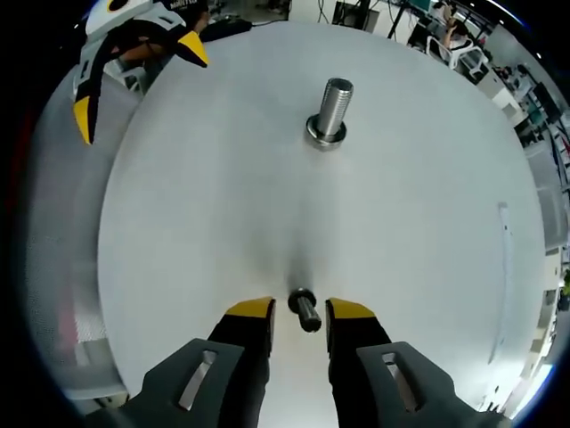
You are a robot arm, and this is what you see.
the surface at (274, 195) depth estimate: 15.0 cm
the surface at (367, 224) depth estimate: 14.7 cm
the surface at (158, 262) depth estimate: 13.4 cm
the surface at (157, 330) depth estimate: 11.8 cm
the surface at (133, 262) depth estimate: 13.2 cm
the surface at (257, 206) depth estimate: 14.8 cm
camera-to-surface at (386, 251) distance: 14.3 cm
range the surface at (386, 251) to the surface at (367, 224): 2.9 cm
